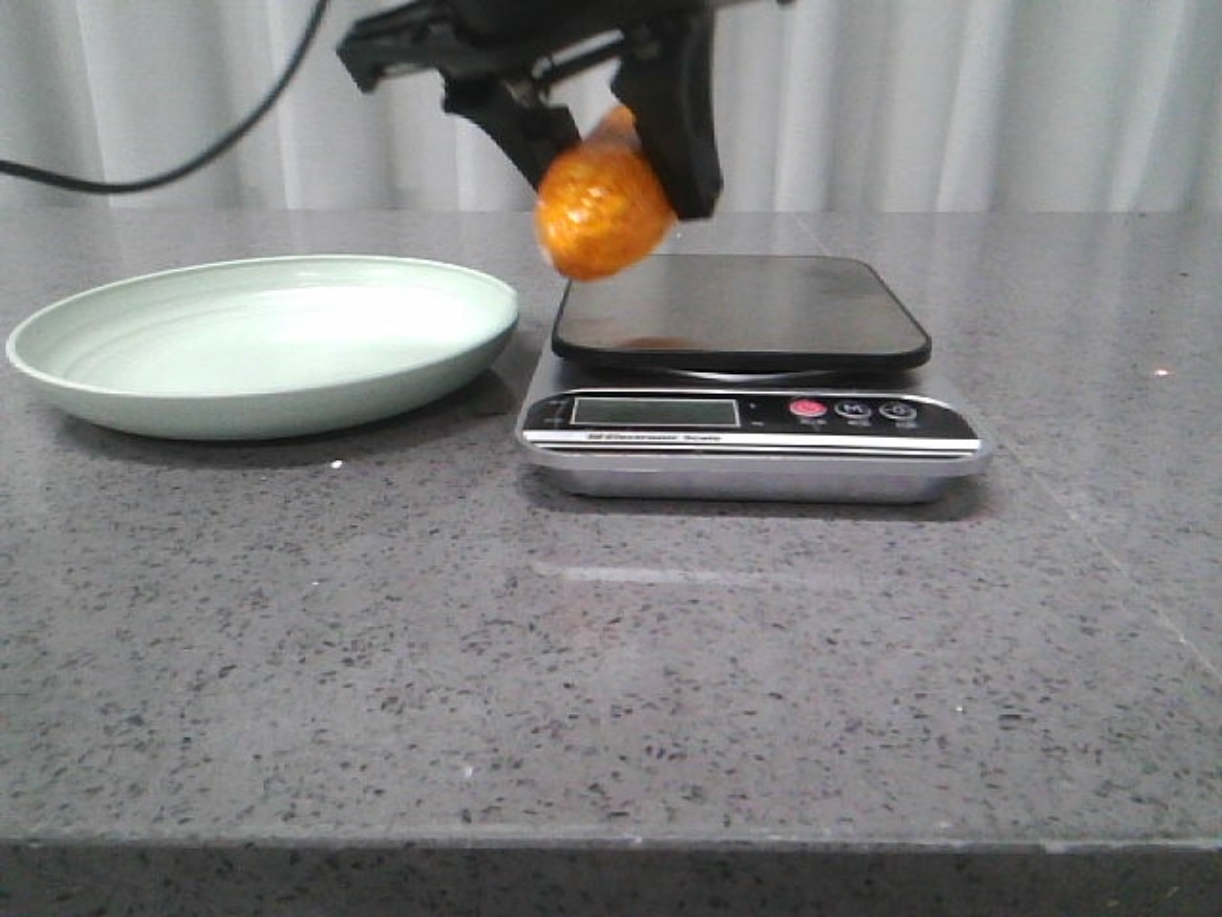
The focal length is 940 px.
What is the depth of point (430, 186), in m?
0.825
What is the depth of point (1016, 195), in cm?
82.3
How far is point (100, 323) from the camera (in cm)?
41.4
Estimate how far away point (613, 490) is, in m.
0.290
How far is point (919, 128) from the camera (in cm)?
79.8
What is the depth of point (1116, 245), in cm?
76.5
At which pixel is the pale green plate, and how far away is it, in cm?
(193, 346), 44.2 cm
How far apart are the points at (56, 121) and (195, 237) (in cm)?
15.8
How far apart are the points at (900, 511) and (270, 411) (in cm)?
20.3
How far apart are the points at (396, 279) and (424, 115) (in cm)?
39.1
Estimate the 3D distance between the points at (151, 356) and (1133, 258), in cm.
73.0
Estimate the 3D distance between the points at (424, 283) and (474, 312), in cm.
4.0
